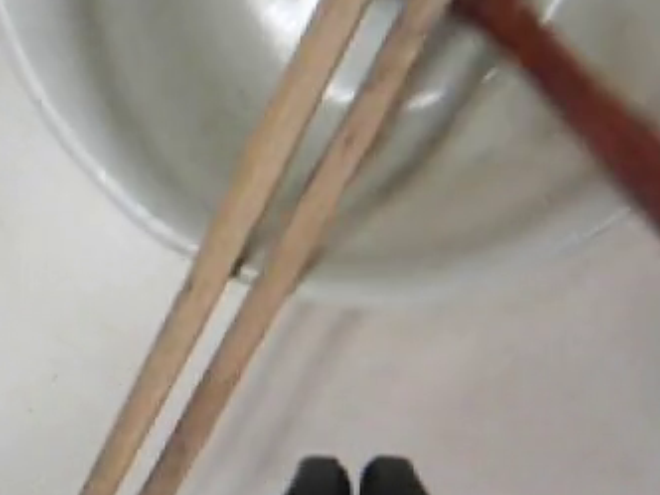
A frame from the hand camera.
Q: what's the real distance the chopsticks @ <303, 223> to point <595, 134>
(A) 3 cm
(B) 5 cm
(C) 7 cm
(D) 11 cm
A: B
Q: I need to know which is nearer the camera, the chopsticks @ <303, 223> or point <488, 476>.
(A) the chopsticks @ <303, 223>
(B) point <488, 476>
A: A
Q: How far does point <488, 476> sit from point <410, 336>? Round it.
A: 4 cm
